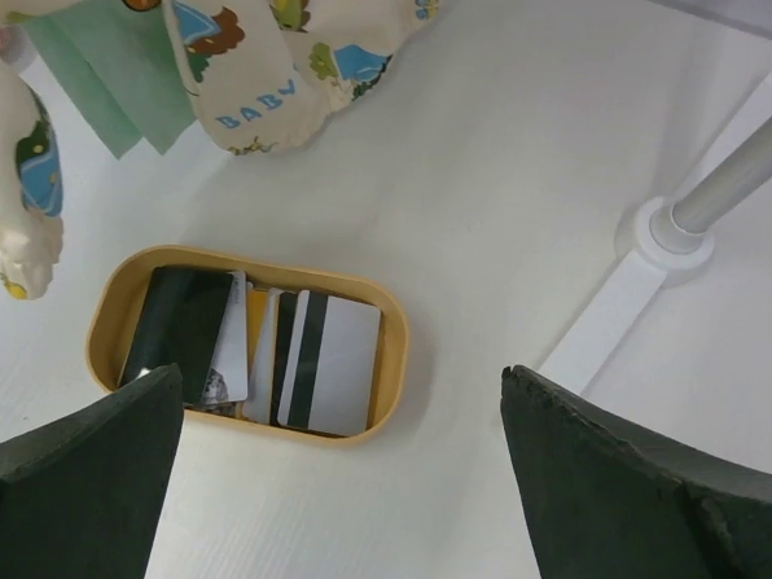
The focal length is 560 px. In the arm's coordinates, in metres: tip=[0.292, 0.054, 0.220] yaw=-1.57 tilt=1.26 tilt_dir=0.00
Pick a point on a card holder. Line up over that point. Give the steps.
Card holder: at (273, 277)
Where the gripper would land: (342, 465)
Offset right in the image ~ -0.043 m
Offset up in the image ~ 0.113 m
Image right, in the arm's axes = (cos(yaw), sin(yaw)) = (cos(-1.57), sin(-1.57)) = (0.001, -1.000)
Image up, in the arm's axes = (-sin(yaw), cos(yaw)) = (1.000, 0.001)
Move = offset right * image right + offset up * image up = -0.043 * (0.001, -1.000) + 0.113 * (1.000, 0.001) = (0.113, 0.043) m
Target = tip + move = (0.292, 0.054) + (0.113, 0.043) = (0.405, 0.097) m
Distance to move = sqrt(0.113**2 + 0.043**2) = 0.121 m
Lined up already (within 0.02 m)? 0.121 >= 0.02, so no
